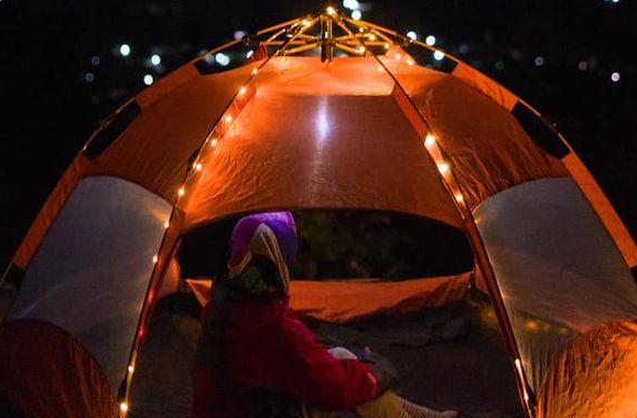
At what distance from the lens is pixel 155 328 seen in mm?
5676

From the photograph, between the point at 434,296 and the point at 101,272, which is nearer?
the point at 101,272

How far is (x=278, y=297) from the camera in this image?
4002 millimetres

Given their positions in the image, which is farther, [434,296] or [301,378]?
[434,296]

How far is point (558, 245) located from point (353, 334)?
1287 millimetres

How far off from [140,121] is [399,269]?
220cm

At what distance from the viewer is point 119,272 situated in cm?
451

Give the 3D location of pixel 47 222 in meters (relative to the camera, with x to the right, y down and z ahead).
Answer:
(-1.26, 0.06, 5.20)

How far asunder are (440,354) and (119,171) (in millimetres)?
1782

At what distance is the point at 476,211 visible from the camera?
14.4 feet

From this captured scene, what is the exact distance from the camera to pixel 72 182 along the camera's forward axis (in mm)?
5143

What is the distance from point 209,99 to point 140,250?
2.39 feet

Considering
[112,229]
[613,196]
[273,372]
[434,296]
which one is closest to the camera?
[273,372]

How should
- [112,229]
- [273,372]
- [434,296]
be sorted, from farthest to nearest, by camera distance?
[434,296] → [112,229] → [273,372]

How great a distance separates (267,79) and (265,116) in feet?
0.84

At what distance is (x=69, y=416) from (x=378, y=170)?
1581 millimetres

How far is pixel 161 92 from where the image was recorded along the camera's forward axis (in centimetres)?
512

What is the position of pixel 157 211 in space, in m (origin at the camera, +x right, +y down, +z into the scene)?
(-0.64, 0.01, 4.45)

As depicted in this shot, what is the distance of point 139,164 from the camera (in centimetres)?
470

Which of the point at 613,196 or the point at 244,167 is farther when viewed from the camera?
the point at 613,196

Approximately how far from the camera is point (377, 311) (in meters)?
5.78

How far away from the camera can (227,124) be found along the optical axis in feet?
15.3

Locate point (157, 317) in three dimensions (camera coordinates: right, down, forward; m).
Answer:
(-0.83, 0.56, 5.78)
